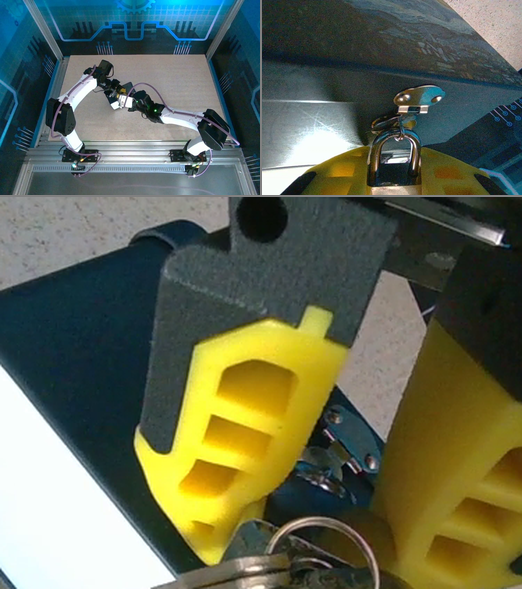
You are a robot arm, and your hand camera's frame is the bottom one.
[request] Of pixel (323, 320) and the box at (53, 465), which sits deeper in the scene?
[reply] I'd go with the box at (53, 465).
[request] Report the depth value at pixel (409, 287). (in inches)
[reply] Estimated at 24.7 inches.
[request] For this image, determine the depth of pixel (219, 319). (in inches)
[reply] Maybe 2.7 inches.
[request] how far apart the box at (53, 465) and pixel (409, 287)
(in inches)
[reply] Estimated: 22.1 inches.
